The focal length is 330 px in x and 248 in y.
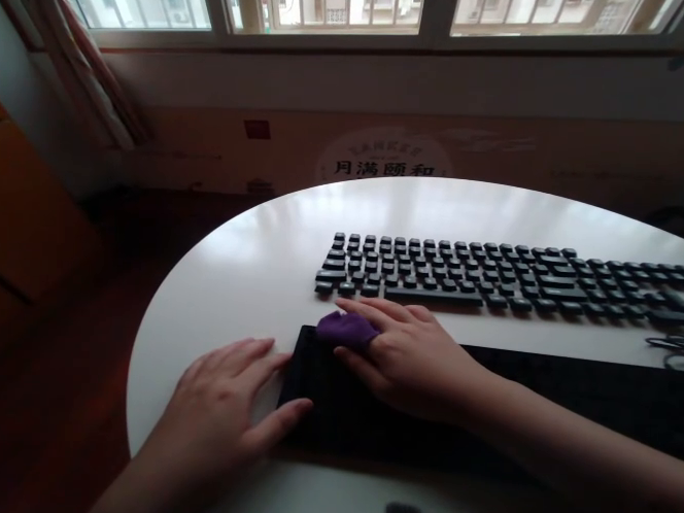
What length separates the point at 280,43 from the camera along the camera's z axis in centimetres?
102.1

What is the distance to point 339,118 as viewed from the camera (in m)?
1.21

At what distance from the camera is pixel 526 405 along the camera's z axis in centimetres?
26.3

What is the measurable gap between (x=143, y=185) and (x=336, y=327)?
155.8cm

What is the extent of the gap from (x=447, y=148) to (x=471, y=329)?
1150 millimetres

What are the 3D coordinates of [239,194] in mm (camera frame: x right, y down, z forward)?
(-502, -406, 1546)

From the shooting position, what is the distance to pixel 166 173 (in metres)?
1.52

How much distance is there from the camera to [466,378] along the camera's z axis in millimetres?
276

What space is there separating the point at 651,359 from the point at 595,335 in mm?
46

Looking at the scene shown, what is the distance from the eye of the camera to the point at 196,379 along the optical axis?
0.30 m

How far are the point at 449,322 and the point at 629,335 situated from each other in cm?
18.7

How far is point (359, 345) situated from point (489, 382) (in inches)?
4.12

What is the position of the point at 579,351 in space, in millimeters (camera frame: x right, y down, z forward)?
(234, 122, 360)

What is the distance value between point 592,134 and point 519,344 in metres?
1.26

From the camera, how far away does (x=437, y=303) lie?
1.386 ft

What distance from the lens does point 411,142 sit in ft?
4.16

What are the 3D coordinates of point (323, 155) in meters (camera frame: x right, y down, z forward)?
(-0.083, -0.576, 1.345)

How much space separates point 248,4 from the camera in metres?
0.96
